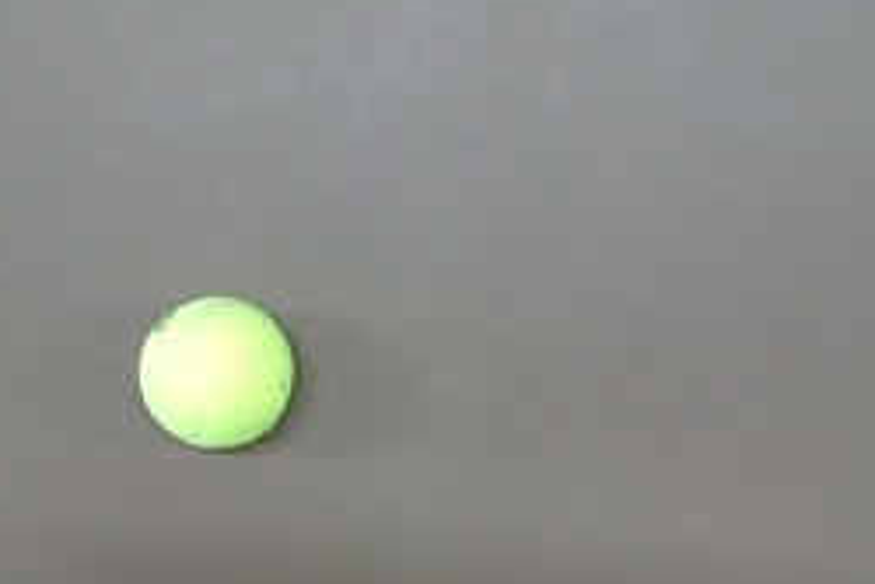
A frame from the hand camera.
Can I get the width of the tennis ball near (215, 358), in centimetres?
Maybe 6.4cm.

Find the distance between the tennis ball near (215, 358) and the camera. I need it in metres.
0.570m, roughly.

